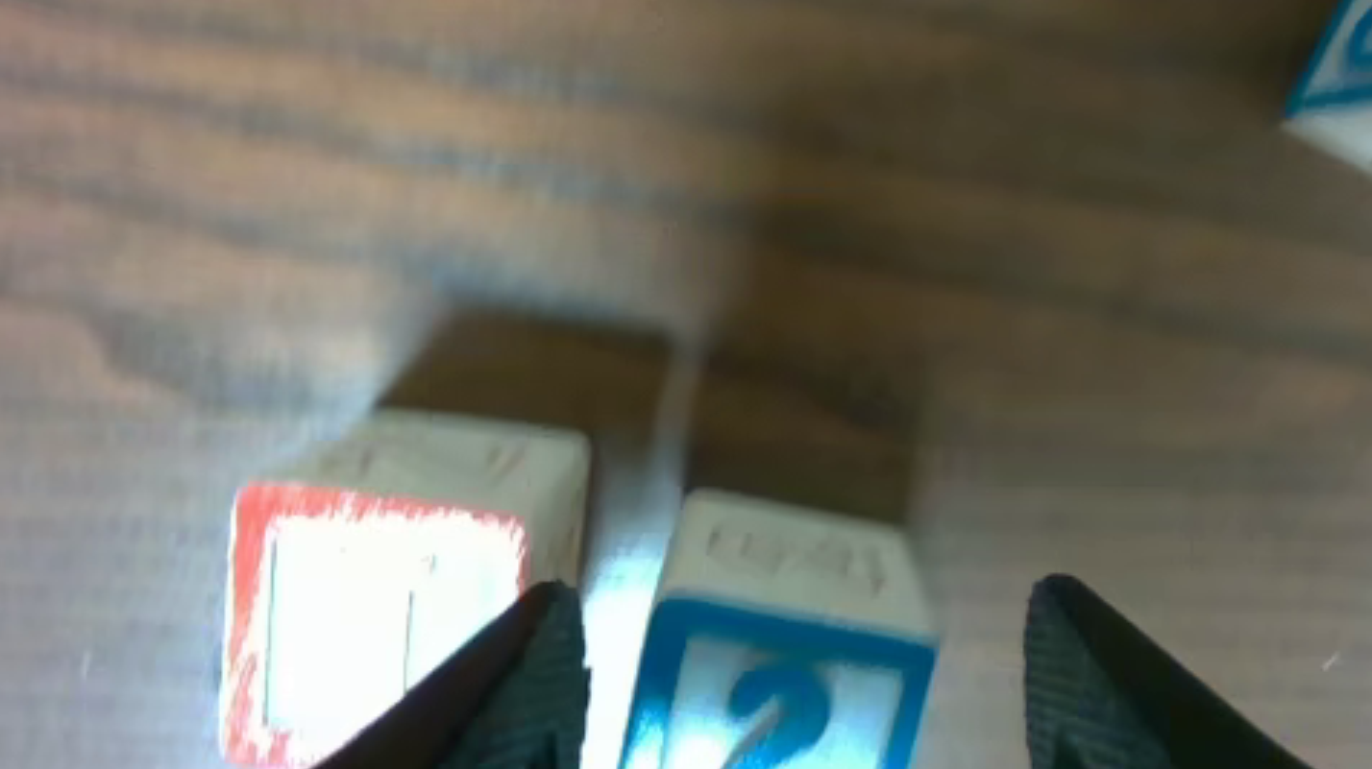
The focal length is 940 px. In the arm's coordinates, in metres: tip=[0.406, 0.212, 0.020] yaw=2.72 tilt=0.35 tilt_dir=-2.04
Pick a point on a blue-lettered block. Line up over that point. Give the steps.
Blue-lettered block: at (791, 635)
Where the gripper would land: (790, 652)
Gap right in the image ~ 0.000 m
Gap up in the image ~ 0.002 m
Image right, in the arm's axes = (cos(yaw), sin(yaw)) = (cos(2.72), sin(2.72)) = (-0.912, 0.409)
Image up, in the arm's axes = (-sin(yaw), cos(yaw)) = (-0.409, -0.912)
Move = gap right * image right + gap up * image up = 0.000 * (-0.912, 0.409) + 0.002 * (-0.409, -0.912) = (-0.001, -0.002) m
Target = tip + move = (0.406, 0.212) + (-0.001, -0.002) = (0.405, 0.210) m
Distance to move = sqrt((-0.001)**2 + (-0.002)**2) = 0.002 m
Lined up before moving (within 0.02 m)? 0.002 < 0.02, so yes
